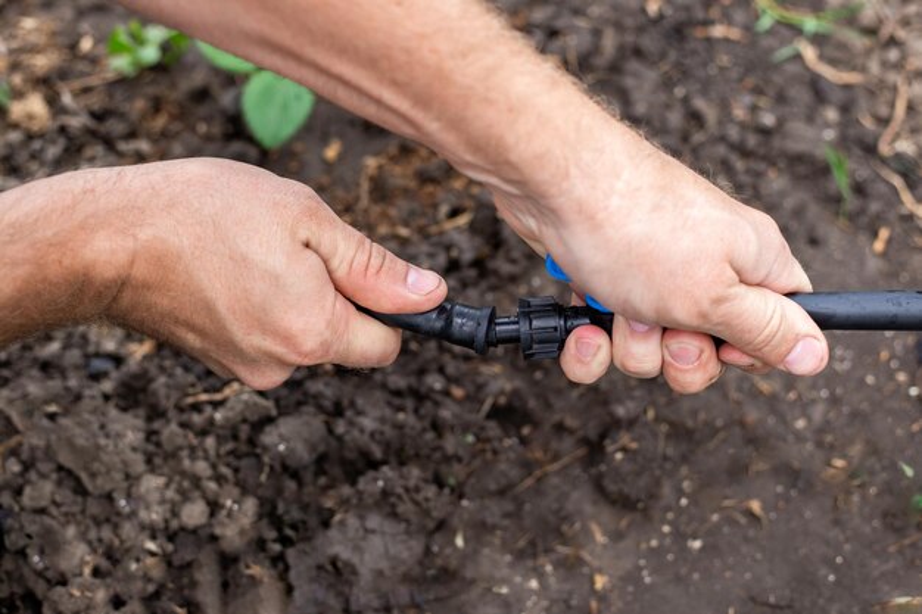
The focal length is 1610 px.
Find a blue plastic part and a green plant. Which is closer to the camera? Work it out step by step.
Blue plastic part: pixel (567, 280), depth ≈ 59.2 cm
Green plant: pixel (265, 99), depth ≈ 74.3 cm
Depths: 59.2 < 74.3
Closer to the camera: blue plastic part
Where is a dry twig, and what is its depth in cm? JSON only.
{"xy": [894, 118], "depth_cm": 79.7}
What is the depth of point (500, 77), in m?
0.529
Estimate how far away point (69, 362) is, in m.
0.703
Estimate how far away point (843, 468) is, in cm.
70.4
